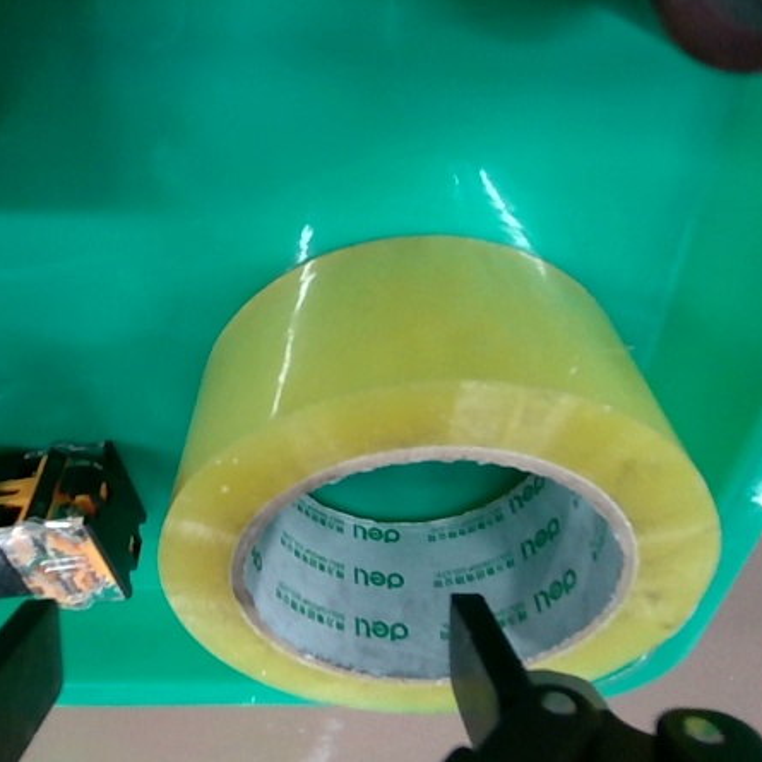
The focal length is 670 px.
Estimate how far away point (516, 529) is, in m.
0.176
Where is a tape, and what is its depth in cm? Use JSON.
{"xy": [394, 355], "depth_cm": 11.2}
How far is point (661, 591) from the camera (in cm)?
13.3
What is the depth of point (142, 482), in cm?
19.0
